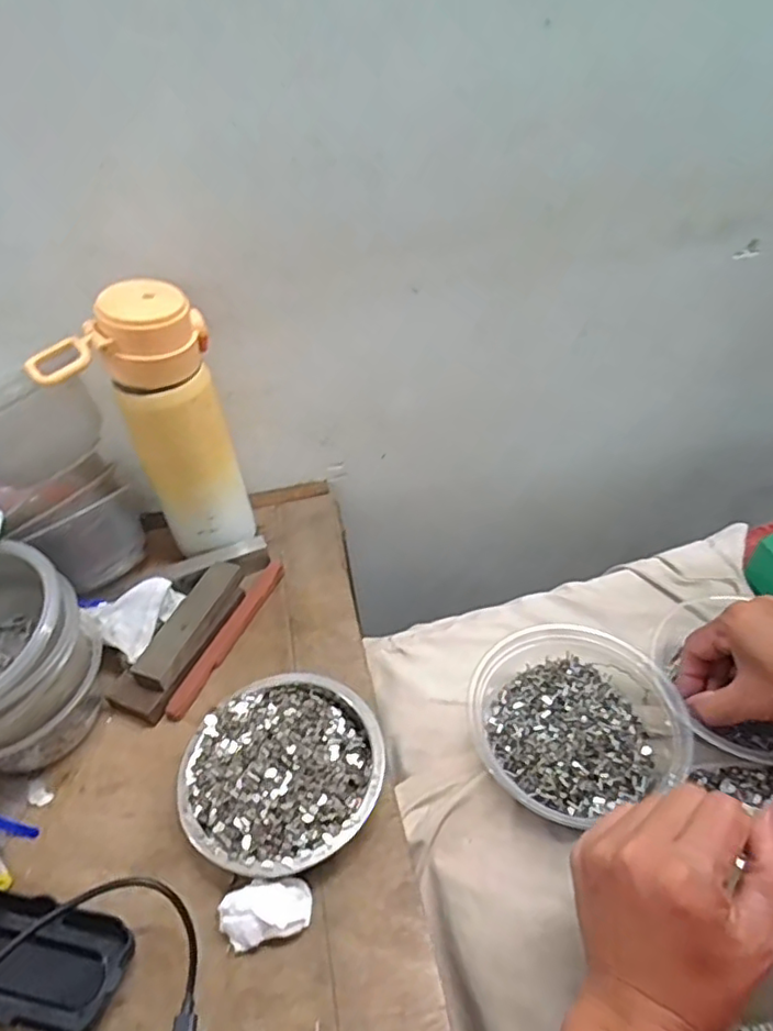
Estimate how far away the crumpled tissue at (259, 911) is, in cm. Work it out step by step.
Edges: (218, 928), (312, 896)
Physical size ≈ 5.3 cm
Apparent size = √((312 - 218)² + (928 - 896)²) = 99 px
Focal length ≈ 630 px
Depth = focal length × physical size / apparent size = 630 × 5.3 / 99 = 33.7 cm
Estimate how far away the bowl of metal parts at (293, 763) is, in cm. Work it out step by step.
Edges: (176, 778), (385, 778)
Physical size ≈ 13.0 cm
Apparent size = 385 - 176 = 209 px
Depth = focal length × physical size / apparent size = 630 × 13.0 / 209 = 39.2 cm
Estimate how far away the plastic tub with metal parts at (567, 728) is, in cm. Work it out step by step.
Edges: (471, 729), (692, 729)
Physical size ≈ 14.7 cm
Apparent size = 692 - 471 = 221 px
Depth = focal length × physical size / apparent size = 630 × 14.7 / 221 = 41.9 cm
